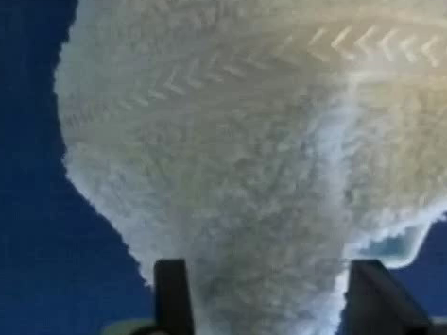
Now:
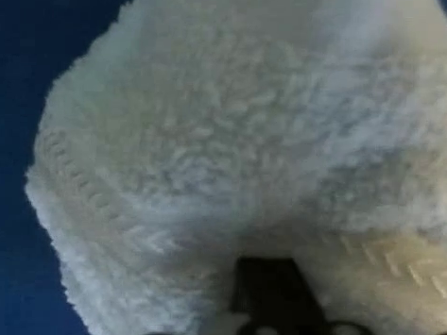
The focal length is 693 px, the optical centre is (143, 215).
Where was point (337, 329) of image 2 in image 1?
on the gripper
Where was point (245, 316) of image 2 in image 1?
on the gripper
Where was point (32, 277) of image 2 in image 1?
[116, 285]
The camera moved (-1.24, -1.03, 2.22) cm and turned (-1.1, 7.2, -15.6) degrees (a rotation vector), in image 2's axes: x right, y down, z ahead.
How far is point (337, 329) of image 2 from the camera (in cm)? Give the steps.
Match in image 1: it moves with the camera, so can't triangulate
Depth ≈ 12.8 cm
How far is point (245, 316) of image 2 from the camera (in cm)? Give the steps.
Match in image 1: it moves with the camera, so can't triangulate
Depth ≈ 14.7 cm
